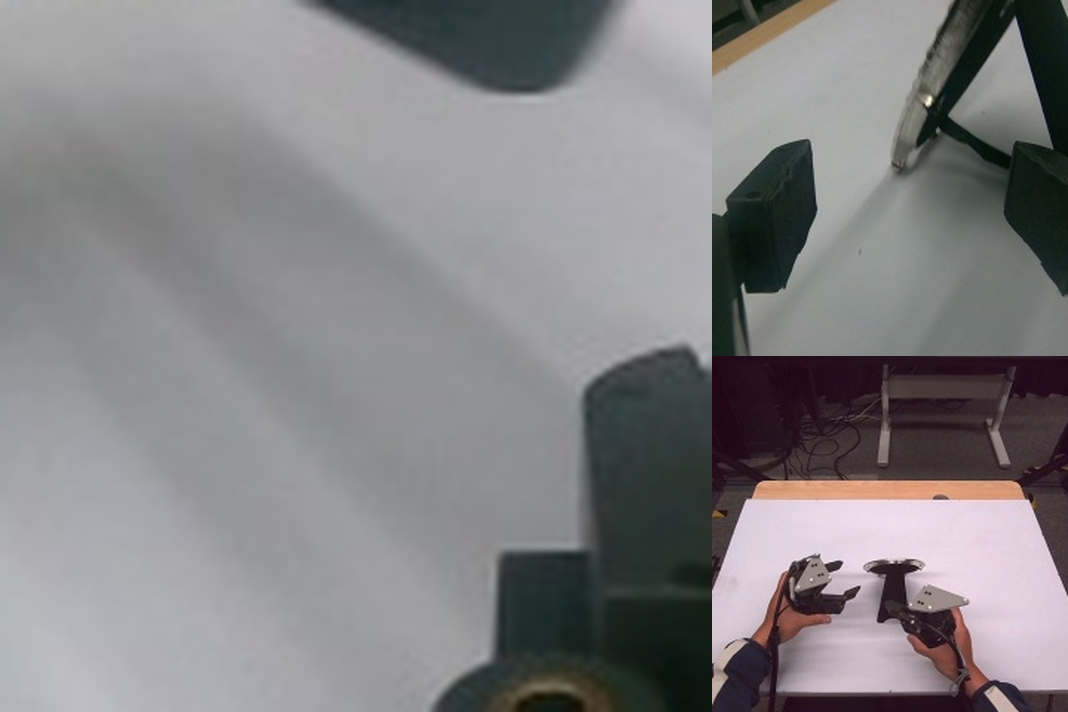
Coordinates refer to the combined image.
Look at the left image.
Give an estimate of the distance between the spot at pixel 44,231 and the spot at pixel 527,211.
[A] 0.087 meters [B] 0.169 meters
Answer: [A]
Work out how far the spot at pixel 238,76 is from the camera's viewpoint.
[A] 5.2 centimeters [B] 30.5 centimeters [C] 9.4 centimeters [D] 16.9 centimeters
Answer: [B]
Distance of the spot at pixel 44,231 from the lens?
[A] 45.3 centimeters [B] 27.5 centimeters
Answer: [B]
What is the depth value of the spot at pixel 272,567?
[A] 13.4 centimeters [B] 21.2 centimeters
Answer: [B]
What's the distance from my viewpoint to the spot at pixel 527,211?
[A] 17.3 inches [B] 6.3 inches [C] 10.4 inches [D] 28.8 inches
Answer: [C]
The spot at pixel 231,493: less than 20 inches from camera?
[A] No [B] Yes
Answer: [B]
